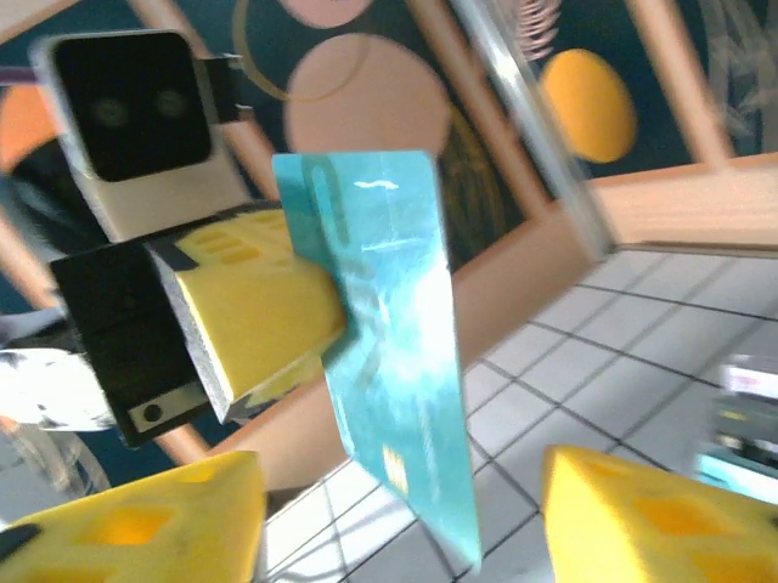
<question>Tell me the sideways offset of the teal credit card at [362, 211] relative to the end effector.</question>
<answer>0.7 cm to the left.</answer>
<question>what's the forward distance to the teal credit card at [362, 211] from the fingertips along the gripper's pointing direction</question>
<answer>Approx. 1.6 cm.</answer>
